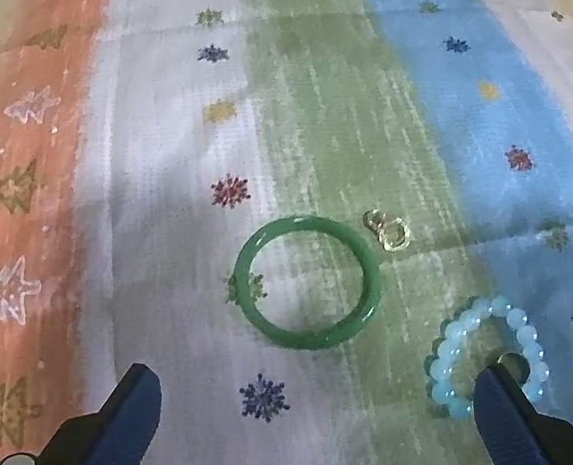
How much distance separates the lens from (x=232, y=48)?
33.7 centimetres

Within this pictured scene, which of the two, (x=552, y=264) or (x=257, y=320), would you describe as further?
(x=552, y=264)

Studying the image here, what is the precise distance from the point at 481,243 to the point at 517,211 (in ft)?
0.128

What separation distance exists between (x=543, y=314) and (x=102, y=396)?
0.238 metres

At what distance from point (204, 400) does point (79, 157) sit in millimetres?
168

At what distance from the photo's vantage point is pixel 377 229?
0.267 m

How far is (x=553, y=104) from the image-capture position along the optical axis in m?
0.329

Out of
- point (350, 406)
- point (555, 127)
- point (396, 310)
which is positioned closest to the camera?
point (350, 406)

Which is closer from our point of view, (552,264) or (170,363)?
(170,363)

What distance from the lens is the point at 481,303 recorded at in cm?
24.7

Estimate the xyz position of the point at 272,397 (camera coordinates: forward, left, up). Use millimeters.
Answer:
(219, 7, -77)

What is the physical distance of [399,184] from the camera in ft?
0.929

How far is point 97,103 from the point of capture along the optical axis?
1.000ft

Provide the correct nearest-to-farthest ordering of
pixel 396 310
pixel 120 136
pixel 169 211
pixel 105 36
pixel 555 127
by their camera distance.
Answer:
pixel 396 310 < pixel 169 211 < pixel 120 136 < pixel 555 127 < pixel 105 36

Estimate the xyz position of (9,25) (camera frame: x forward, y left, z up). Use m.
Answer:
(0.355, 0.249, 0.184)

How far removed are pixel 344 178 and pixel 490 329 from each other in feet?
0.394

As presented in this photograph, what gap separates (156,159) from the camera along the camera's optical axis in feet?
0.930

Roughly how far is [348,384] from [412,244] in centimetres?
8.7

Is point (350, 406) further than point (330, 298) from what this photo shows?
No

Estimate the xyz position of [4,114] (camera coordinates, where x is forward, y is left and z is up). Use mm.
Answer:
(300, 202, 85)

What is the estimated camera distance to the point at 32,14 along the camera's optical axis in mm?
362

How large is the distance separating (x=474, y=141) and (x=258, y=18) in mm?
191

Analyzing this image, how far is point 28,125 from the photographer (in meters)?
0.294
